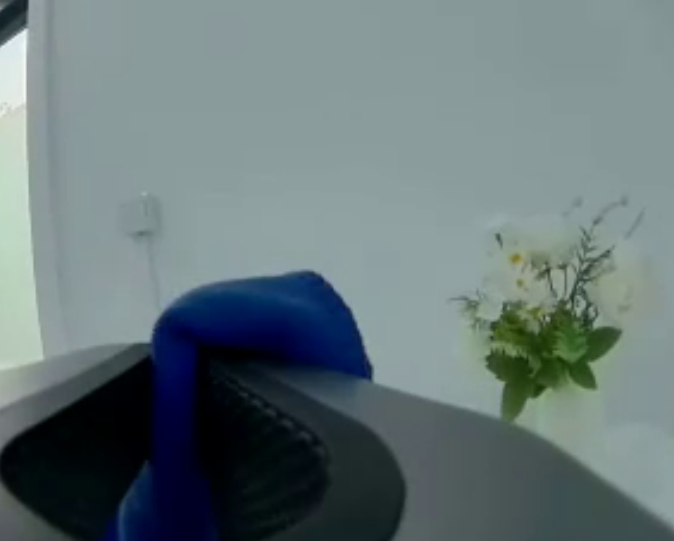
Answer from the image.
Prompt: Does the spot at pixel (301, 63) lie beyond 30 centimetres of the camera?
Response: yes

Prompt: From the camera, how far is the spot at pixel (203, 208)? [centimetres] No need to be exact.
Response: 70 centimetres

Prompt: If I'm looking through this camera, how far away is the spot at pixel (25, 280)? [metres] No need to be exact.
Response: 1.10 metres

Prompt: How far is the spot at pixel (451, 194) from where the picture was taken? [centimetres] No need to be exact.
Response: 67 centimetres

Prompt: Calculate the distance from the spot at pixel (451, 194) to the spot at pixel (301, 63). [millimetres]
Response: 376 millimetres

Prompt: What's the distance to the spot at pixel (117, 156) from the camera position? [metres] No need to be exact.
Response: 0.70 metres

